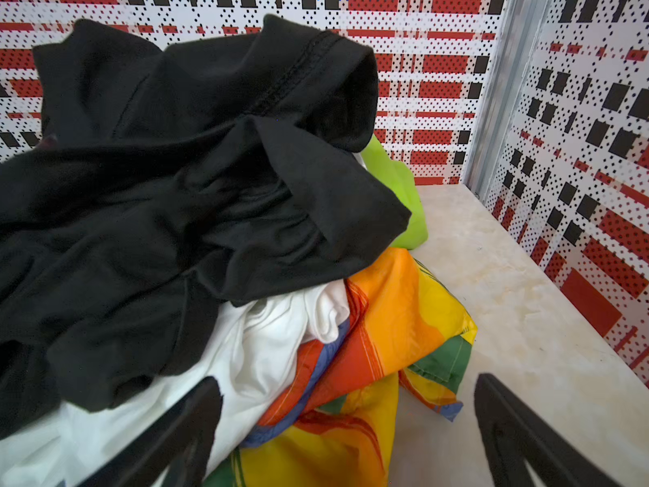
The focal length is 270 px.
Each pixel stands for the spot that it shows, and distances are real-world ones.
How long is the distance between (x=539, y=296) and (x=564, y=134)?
196mm

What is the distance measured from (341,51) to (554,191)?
13.80 inches

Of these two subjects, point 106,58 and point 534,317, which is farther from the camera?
point 534,317

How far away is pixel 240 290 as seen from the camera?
13.1cm

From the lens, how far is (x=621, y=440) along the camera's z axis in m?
0.164

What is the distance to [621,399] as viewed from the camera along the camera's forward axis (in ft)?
0.598

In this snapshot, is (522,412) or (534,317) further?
(534,317)

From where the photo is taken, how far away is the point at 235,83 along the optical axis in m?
0.119

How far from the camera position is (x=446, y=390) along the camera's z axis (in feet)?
0.634

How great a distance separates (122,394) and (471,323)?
0.741 ft

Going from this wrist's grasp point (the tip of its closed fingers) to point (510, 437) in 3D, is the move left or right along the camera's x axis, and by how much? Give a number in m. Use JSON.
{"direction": "right", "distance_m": 0.043}

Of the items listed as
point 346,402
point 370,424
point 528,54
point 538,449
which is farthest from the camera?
point 528,54

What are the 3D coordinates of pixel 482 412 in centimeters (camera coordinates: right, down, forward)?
(5.2, 5.2, 8.5)

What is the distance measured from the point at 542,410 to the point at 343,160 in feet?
0.714

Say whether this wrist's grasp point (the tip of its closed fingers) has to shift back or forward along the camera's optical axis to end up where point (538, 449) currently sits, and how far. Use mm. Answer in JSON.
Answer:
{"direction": "back", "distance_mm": 35}

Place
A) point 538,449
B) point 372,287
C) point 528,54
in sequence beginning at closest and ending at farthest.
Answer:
1. point 538,449
2. point 372,287
3. point 528,54

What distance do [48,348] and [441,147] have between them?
0.502 metres

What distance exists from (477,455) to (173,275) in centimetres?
20.2

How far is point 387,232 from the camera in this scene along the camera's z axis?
13.5 cm

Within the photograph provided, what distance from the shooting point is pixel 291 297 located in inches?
6.17

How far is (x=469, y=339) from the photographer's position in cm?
22.3

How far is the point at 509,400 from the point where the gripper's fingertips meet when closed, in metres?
0.050

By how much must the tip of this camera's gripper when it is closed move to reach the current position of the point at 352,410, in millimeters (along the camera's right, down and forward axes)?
(8, 38, 56)

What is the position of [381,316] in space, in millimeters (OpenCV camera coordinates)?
(36, 41, 163)

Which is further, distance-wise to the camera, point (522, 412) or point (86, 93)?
point (86, 93)

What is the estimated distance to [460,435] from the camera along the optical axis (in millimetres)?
175

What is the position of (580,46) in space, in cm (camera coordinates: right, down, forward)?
(29.0, -20.9, 27.5)
